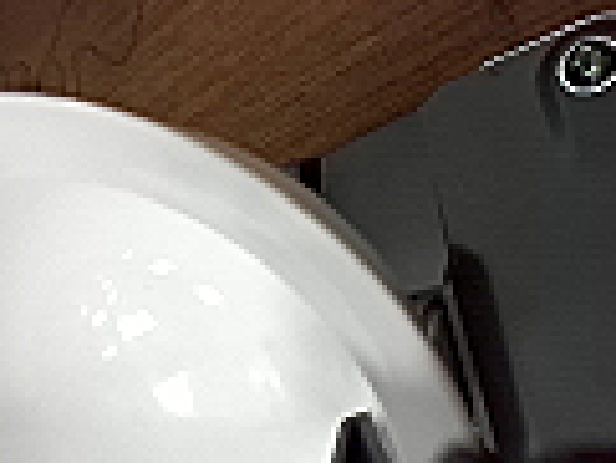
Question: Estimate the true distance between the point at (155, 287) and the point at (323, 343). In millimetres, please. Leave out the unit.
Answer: 55

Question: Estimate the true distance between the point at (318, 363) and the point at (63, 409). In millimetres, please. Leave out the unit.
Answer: 88

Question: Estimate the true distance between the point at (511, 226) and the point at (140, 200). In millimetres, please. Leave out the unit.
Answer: 391

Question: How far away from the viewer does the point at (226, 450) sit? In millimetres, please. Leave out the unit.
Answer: 152

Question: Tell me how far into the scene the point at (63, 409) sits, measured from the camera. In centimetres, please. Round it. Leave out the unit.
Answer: 16

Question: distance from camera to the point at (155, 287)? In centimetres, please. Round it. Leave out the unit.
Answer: 15

